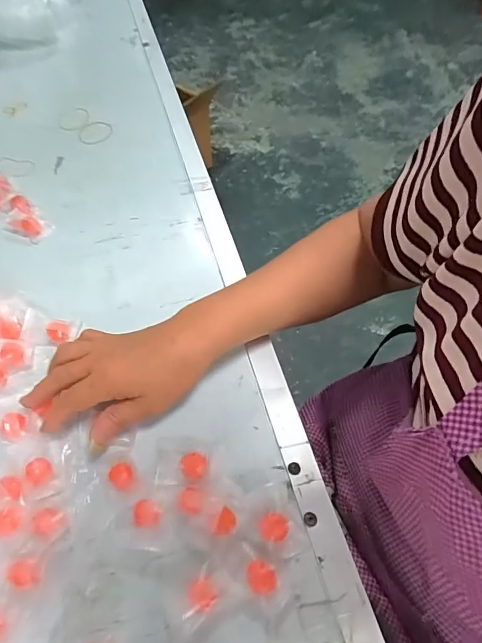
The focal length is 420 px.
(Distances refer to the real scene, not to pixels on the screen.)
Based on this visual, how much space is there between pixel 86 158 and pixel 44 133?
11.2 cm

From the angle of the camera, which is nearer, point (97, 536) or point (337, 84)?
point (97, 536)

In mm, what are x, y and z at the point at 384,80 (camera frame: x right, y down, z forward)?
(651, -1105, 2152)

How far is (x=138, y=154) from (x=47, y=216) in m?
0.16

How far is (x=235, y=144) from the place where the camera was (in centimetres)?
191.1

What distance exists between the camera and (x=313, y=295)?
37.9 cm

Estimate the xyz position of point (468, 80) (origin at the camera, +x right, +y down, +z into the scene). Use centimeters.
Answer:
(94.6, -100.1, 198.5)

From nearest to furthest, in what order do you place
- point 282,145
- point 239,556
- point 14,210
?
point 239,556, point 14,210, point 282,145

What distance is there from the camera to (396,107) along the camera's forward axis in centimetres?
192.2

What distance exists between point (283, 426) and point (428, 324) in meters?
0.16

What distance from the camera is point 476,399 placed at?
0.700 ft

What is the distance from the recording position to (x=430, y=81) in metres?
2.04

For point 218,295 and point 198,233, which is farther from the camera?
point 198,233

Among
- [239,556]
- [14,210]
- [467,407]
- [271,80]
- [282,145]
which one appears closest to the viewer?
[467,407]

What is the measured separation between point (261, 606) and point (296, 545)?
0.05 metres

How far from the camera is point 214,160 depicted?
67.79 inches

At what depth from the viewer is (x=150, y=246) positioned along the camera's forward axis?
0.47 metres

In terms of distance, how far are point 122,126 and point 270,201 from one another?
955mm

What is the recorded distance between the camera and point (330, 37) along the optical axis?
8.194 feet

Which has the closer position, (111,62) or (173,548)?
(173,548)

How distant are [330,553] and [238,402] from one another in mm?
136

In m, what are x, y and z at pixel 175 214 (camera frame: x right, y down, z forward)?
(-0.080, -0.122, 0.500)

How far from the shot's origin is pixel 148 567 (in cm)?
28.2
